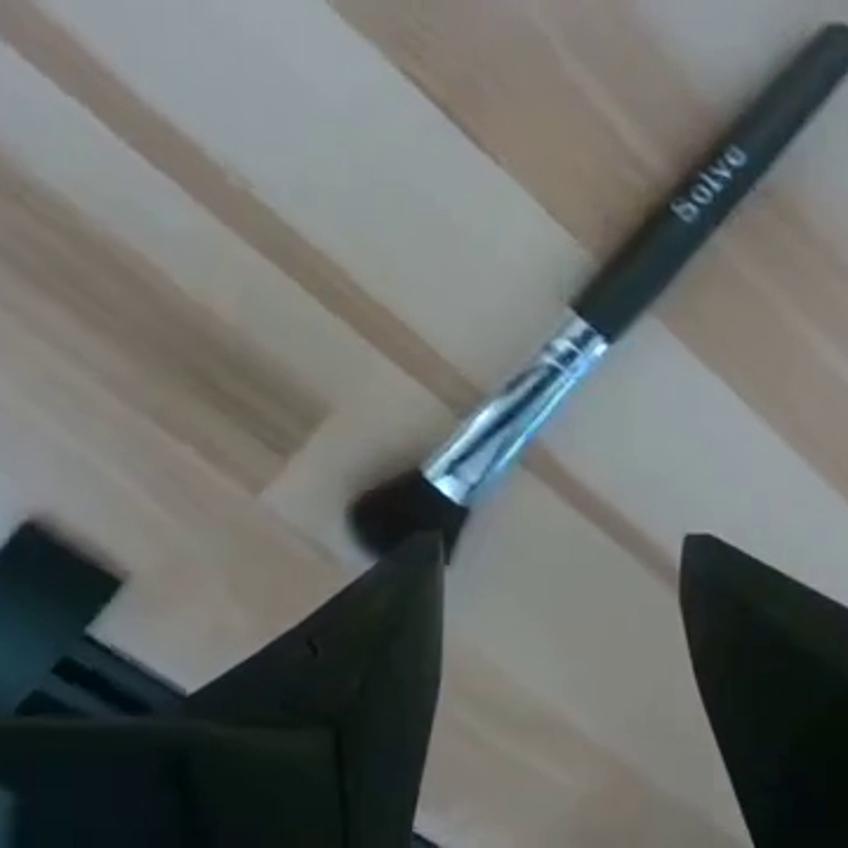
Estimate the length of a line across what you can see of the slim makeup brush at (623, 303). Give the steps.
Actual span ≈ 13.0 cm
Edges: (376, 554), (825, 100)
Span in pixels = √((825 − 376)² + (554 − 100)²) = 639 px
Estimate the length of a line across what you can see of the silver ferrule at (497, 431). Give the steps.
Actual span ≈ 4.7 cm
Edges: (440, 489), (597, 332)
Span in pixels = √((597 − 440)² + (489 − 332)²) = 222 px
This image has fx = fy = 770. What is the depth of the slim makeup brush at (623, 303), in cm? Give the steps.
Depth = focal length × actual span / span in pixels = 770 × 13.0 / 639 = 15.7 cm
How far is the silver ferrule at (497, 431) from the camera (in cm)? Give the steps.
Depth = focal length × actual span / span in pixels = 770 × 4.7 / 222 = 16.3 cm
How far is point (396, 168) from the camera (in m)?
0.15
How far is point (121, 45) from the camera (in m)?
0.14
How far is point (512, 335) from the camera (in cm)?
15.9
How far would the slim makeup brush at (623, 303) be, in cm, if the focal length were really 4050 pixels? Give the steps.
Depth = focal length × actual span / span in pixels = 4050 × 13.0 / 639 = 82.4 cm
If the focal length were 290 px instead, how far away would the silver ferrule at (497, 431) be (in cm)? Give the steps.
Depth = focal length × actual span / span in pixels = 290 × 4.7 / 222 = 6.1 cm
